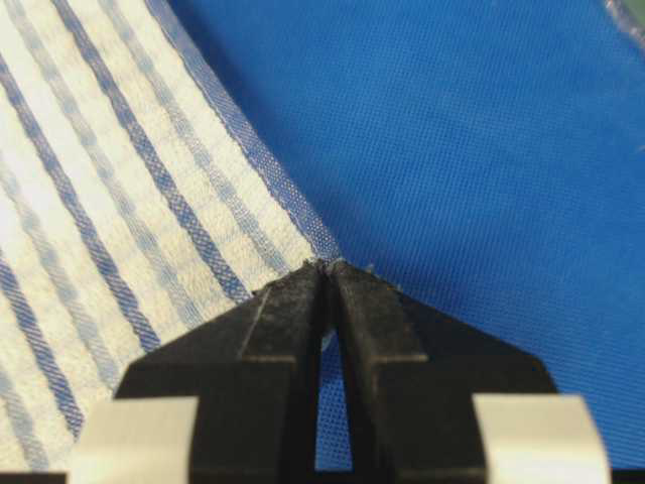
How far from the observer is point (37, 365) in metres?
0.179

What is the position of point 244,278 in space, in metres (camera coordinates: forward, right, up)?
(0.181, -0.020, -0.008)

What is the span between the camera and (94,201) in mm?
187

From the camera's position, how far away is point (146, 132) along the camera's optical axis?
191mm

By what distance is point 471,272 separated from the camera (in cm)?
19.6

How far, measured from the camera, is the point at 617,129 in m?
0.211

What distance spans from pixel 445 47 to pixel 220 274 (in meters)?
0.107

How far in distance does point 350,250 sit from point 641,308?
8.8 centimetres

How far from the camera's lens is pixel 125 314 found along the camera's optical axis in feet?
0.590

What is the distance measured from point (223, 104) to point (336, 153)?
0.039 meters

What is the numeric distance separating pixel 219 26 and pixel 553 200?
0.122 m

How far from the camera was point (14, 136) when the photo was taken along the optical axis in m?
0.193

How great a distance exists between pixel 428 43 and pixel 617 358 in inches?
4.52

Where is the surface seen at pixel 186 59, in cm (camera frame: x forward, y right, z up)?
(19.5, -3.9, 5.7)

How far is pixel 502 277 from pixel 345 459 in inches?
2.77

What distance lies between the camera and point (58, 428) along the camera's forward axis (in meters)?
0.175

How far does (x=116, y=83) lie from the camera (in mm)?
195

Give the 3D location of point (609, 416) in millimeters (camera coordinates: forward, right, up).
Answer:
(182, 81, -46)
